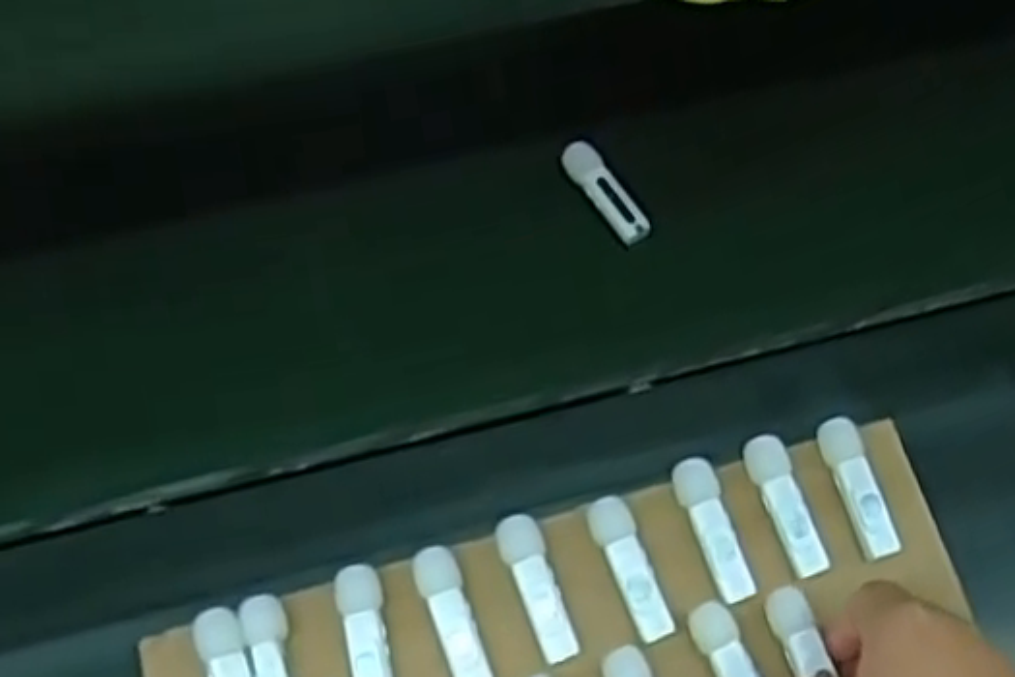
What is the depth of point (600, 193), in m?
0.68
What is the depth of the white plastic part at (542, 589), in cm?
54.5
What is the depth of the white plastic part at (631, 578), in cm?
55.1
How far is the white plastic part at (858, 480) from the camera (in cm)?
57.0
